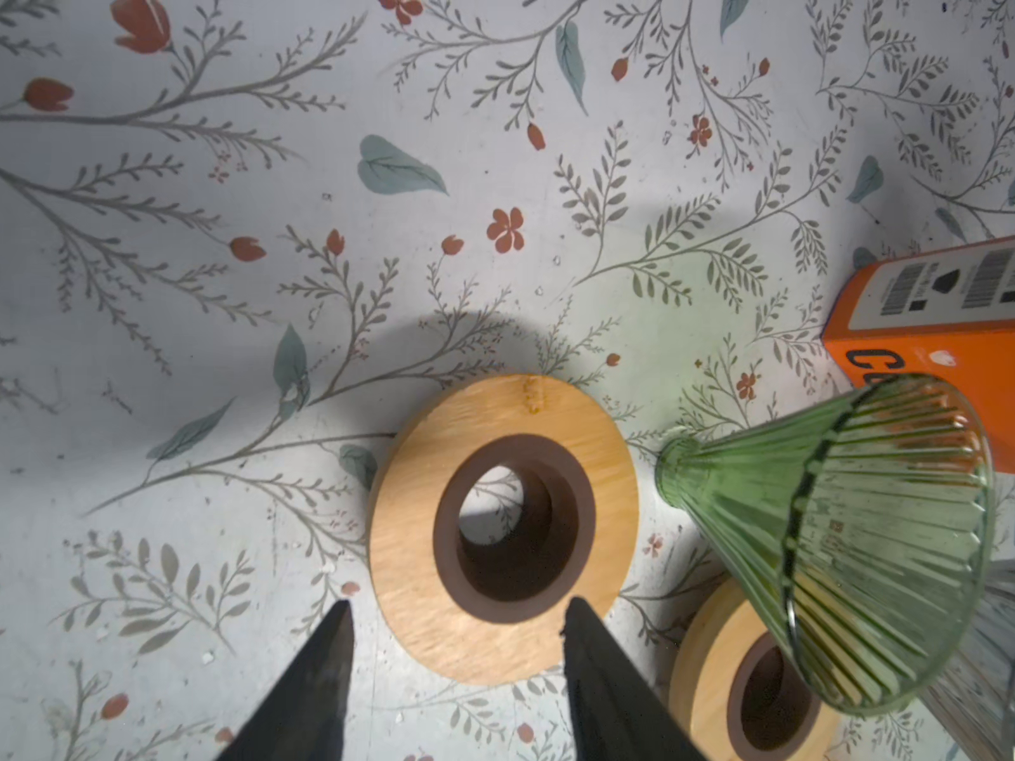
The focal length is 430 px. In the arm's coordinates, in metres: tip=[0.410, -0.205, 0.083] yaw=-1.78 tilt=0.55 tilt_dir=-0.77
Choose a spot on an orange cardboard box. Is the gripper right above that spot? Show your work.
Orange cardboard box: pixel (958, 315)
Spot straight below the gripper: (410, 553)
Offset right in the picture ≈ 0.227 m
Offset up in the picture ≈ 0.076 m
Picture right, in the arm's axes = (cos(yaw), sin(yaw)) = (cos(-1.78), sin(-1.78)) = (-0.208, -0.978)
Picture up, in the arm's axes = (-sin(yaw), cos(yaw)) = (0.978, -0.208)
Move = offset right × picture right + offset up × picture up = 0.227 × (-0.208, -0.978) + 0.076 × (0.978, -0.208) = (0.027, -0.238) m
New position = tip + move = (0.410, -0.205) + (0.027, -0.238) = (0.437, -0.443) m
Distance to move = √(0.027² + (-0.238)²) = 0.240 m
Lined up (within 0.02 m)? 0.240 ≥ 0.02, so no
